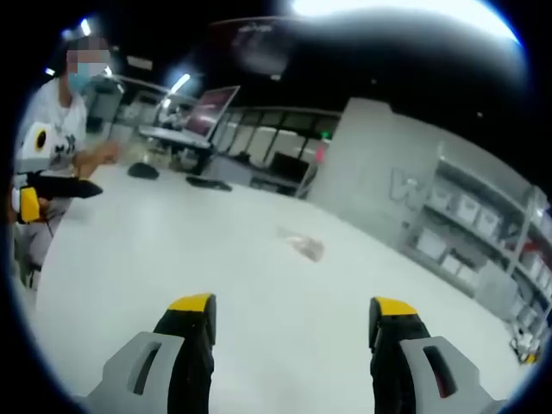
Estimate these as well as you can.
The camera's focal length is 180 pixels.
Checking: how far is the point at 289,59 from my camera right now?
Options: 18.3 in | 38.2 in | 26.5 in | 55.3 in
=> 18.3 in
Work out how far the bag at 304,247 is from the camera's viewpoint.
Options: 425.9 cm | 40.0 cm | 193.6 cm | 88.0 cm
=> 40.0 cm
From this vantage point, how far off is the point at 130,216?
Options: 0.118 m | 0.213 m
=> 0.213 m
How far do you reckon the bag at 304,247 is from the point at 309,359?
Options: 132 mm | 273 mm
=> 273 mm
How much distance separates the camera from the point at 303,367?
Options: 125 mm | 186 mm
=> 125 mm
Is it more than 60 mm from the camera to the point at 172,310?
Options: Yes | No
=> Yes
